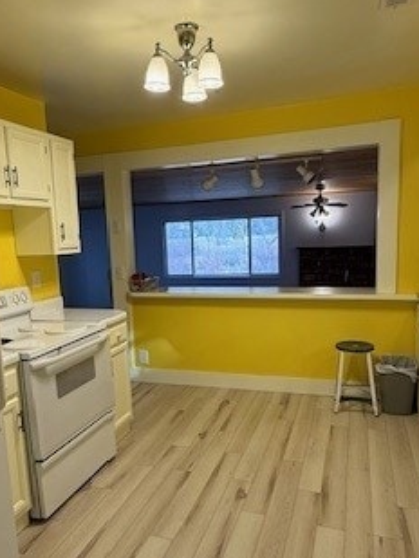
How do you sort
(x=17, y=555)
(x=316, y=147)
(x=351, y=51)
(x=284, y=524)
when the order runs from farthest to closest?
1. (x=316, y=147)
2. (x=351, y=51)
3. (x=284, y=524)
4. (x=17, y=555)

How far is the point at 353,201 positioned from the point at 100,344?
622cm

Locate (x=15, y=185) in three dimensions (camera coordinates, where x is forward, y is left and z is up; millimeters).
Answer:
(2727, 1151, 536)

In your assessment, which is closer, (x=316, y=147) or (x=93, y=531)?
(x=93, y=531)

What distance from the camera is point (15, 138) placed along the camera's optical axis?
2.75m

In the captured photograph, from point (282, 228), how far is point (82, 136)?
4.62 meters

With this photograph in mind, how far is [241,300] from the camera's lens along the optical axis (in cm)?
421

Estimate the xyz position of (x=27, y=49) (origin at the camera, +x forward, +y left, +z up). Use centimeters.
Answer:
(250, 97, 119)

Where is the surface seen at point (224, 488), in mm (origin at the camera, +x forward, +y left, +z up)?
(2565, -78, -1192)

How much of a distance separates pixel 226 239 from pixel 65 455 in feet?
21.5

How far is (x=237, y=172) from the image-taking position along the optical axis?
6.99 metres

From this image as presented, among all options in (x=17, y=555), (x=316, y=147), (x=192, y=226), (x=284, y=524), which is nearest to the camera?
(x=17, y=555)

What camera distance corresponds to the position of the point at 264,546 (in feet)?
6.80

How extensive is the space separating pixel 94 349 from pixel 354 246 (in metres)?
6.36

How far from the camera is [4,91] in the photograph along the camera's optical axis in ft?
9.98

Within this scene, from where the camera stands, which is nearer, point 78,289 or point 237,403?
point 237,403

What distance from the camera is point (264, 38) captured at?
2.61 metres

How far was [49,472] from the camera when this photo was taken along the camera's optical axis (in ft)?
7.45

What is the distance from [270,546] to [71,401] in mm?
1227

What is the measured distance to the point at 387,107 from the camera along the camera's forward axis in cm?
371

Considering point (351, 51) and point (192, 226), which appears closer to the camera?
point (351, 51)

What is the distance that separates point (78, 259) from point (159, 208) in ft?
6.92

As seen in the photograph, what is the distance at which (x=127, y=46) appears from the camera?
2.54m
